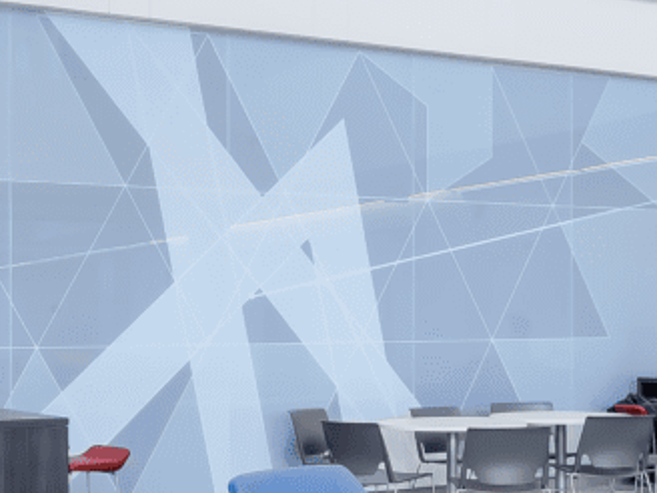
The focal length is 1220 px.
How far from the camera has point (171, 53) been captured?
8210 millimetres

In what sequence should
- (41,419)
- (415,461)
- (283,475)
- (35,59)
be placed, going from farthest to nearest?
(415,461) > (35,59) > (41,419) > (283,475)

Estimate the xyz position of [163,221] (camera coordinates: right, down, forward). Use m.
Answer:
(-1.11, -0.17, 8.10)

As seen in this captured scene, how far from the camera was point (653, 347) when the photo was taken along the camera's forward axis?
10.3 meters

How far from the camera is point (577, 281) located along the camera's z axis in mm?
9906

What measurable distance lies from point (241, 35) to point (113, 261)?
187 cm

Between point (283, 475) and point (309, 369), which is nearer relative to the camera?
point (283, 475)

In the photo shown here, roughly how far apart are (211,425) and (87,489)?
40.4 inches

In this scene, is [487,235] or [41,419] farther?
[487,235]

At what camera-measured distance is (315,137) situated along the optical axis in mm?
8757

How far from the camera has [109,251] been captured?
25.9 feet

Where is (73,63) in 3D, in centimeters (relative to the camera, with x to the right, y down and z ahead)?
(-166, -119, 785)

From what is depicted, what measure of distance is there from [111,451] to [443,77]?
4.20m

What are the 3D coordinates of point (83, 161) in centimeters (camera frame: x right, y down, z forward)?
(-159, -55, 784)

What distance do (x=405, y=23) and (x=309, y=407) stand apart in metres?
2.93

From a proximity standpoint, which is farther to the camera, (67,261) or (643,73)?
(643,73)

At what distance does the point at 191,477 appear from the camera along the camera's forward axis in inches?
320

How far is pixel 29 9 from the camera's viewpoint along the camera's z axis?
771 centimetres

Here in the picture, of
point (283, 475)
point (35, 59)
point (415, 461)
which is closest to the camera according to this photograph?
point (283, 475)

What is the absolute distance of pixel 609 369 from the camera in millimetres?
10056

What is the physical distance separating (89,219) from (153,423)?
142cm

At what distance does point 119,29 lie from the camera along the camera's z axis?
8.03 m

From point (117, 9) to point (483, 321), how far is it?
3665 mm
